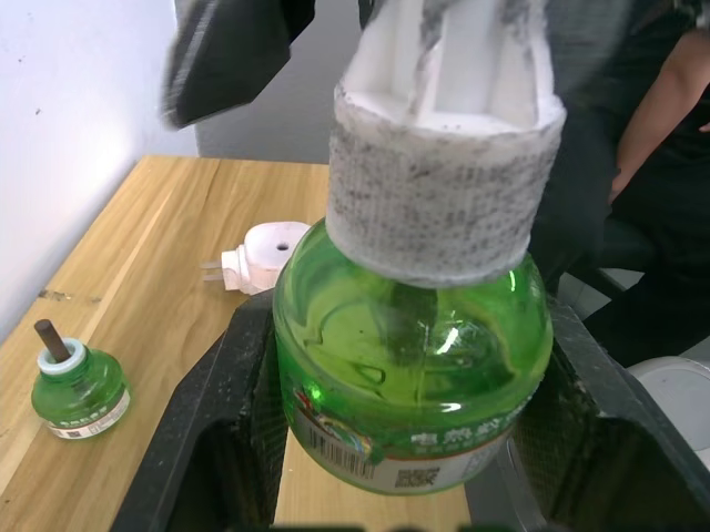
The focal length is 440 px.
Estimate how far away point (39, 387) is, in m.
0.23
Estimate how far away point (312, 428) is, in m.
0.07
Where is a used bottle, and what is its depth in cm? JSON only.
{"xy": [77, 388], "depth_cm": 23.6}
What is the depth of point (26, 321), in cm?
30.4
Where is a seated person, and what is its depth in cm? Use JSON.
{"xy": [655, 166], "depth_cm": 81.3}
